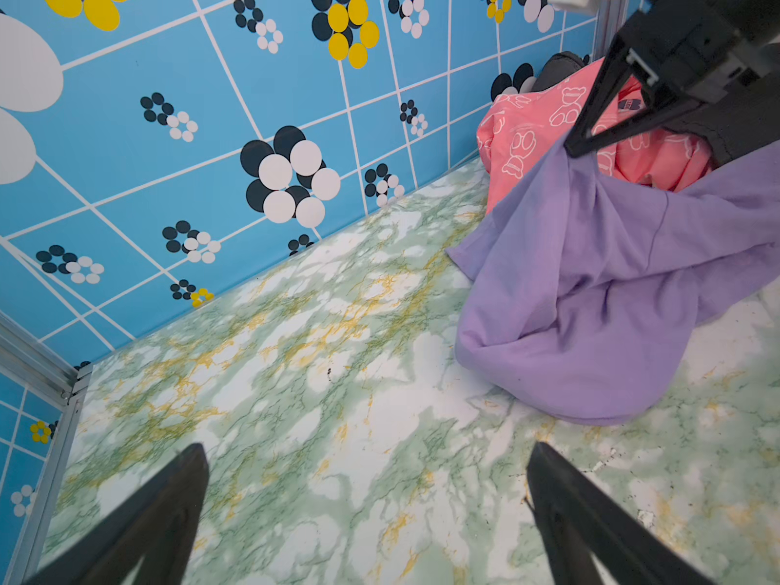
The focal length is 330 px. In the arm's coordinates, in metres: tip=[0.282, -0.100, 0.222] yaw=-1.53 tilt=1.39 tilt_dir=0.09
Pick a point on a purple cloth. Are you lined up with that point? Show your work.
Purple cloth: pixel (603, 263)
Spot straight below the gripper: below the picture
Error right in the picture ~ 0.187 m
Error up in the picture ~ 0.187 m
Picture right, in the arm's axes = (cos(yaw), sin(yaw)) = (cos(-1.53), sin(-1.53)) = (0.041, -0.999)
Picture up, in the arm's axes = (-sin(yaw), cos(yaw)) = (0.999, 0.041)
Move = error right * picture right + error up * picture up = 0.187 * (0.041, -0.999) + 0.187 * (0.999, 0.041) = (0.194, -0.179) m
Target = tip + move = (0.282, -0.100) + (0.194, -0.179) = (0.476, -0.279) m
Distance to move = sqrt(0.194**2 + (-0.179)**2) = 0.264 m
Lined up (within 0.02 m)? 0.264 >= 0.02, so no
